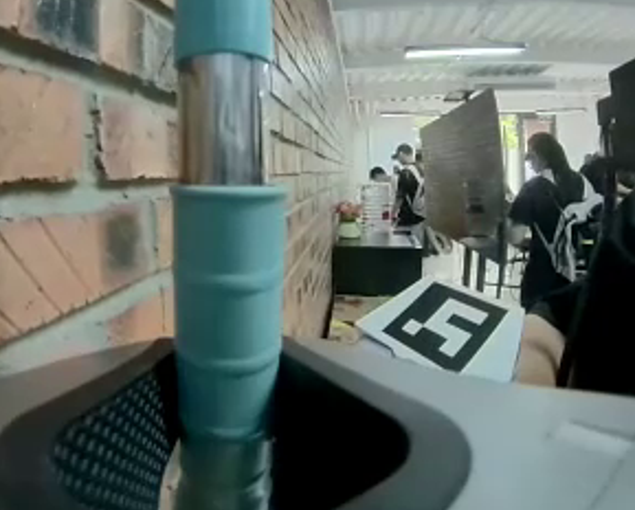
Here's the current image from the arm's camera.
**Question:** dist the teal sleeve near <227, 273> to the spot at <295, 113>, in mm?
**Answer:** Around 652 mm.

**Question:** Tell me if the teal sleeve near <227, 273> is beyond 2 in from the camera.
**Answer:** Yep

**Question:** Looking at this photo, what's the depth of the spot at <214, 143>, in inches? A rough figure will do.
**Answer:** Close to 3 in.

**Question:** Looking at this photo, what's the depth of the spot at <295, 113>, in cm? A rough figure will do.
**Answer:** I'd estimate 65 cm.

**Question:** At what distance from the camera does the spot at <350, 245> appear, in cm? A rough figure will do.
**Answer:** Roughly 164 cm from the viewpoint.

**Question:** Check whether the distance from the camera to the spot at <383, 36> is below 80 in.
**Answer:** Nope

